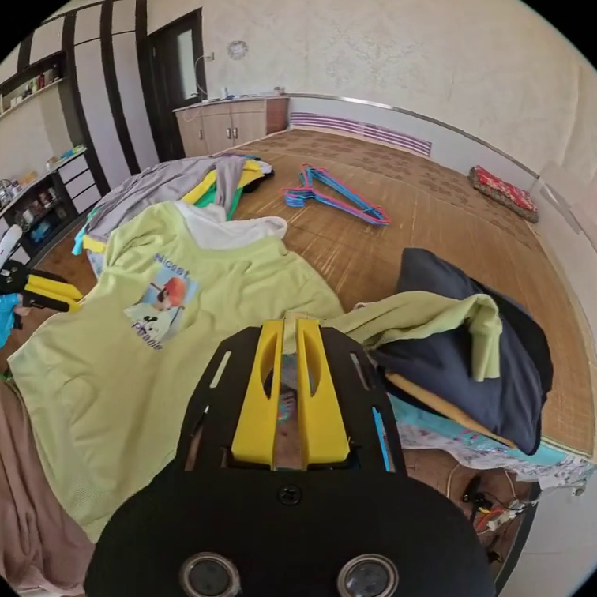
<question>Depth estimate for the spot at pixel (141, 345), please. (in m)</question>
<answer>The spot at pixel (141, 345) appears at a camera distance of 0.378 m.</answer>
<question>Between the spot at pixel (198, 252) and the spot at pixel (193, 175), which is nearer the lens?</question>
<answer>Looking at the spot at pixel (193, 175) and the spot at pixel (198, 252), the camera sits closer to the spot at pixel (198, 252).</answer>
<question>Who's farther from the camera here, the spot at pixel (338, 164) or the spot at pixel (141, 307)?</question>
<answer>For the spot at pixel (338, 164) versus the spot at pixel (141, 307), the deeper object is the spot at pixel (338, 164).</answer>
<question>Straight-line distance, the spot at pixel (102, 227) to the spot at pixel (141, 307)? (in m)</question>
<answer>The 3D distance between the spot at pixel (102, 227) and the spot at pixel (141, 307) comes to 0.533 m.</answer>
